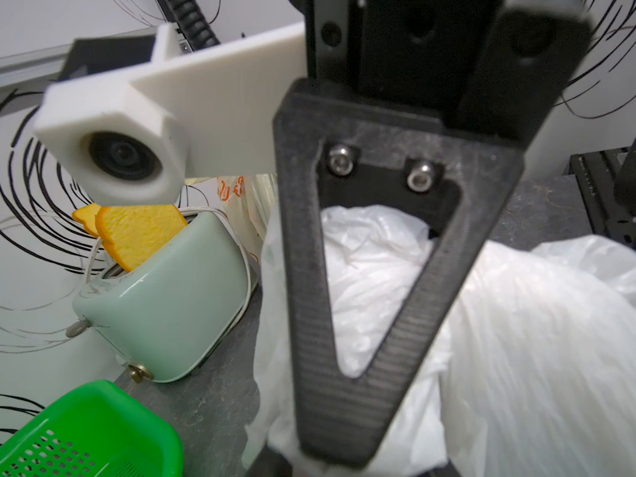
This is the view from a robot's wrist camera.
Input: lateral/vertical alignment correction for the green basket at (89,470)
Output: Needs 31.6 centimetres to the left and 28.0 centimetres down to point at the green basket.
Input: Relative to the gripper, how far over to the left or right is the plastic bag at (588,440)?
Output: Roughly 5.6 centimetres to the right for the plastic bag at (588,440).
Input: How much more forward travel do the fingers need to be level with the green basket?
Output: Close to 15.6 centimetres.
